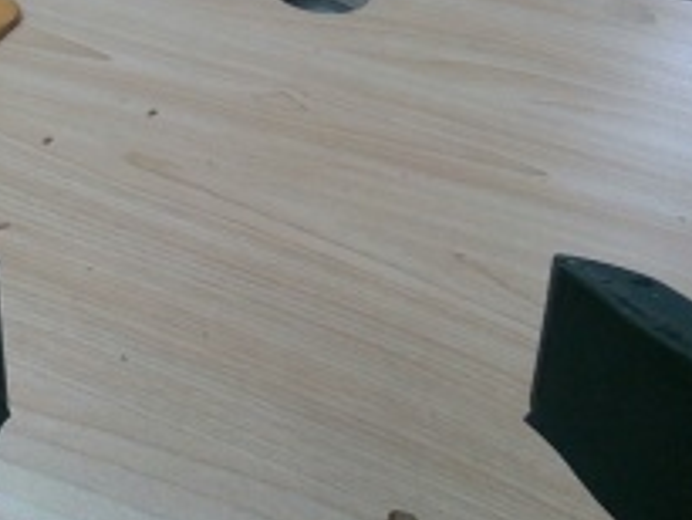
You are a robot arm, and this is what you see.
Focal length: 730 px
Prompt: So which is further, the point at column 335, row 28 or the point at column 312, row 433? Answer in a sentence.
Response: Checking the point at column 335, row 28 against the point at column 312, row 433, the farther from the camera turns out to be the point at column 335, row 28.

Prompt: Between the point at column 113, row 268 and the point at column 194, row 440, what's closest to the camera? Answer in a sentence.
Response: For the point at column 113, row 268 versus the point at column 194, row 440, closer to the camera is the point at column 194, row 440.

Prompt: Distance between the point at column 113, row 268 and the point at column 281, row 5 please
Answer in a sentence.
Response: The Euclidean distance from the point at column 113, row 268 to the point at column 281, row 5 measures 7 inches.

Prompt: What's the depth to the point at column 136, row 484? Answer in a sentence.
Response: The depth of the point at column 136, row 484 is 7 inches.

Prompt: What's the camera's distance to the point at column 281, row 5? Answer in a sentence.
Response: From the viewpoint of this photo, the point at column 281, row 5 is 13 inches away.

Prompt: Checking: how far is the point at column 248, row 244 from my camera right now? Answer in a sentence.
Response: Judging by eye, the point at column 248, row 244 is 9 inches from the camera.

Prompt: Please determine how far apart the point at column 335, row 28 and the point at column 312, row 433 are. Answer in a sentence.
Response: The segment joining the point at column 335, row 28 and the point at column 312, row 433 has a length of 8 inches.

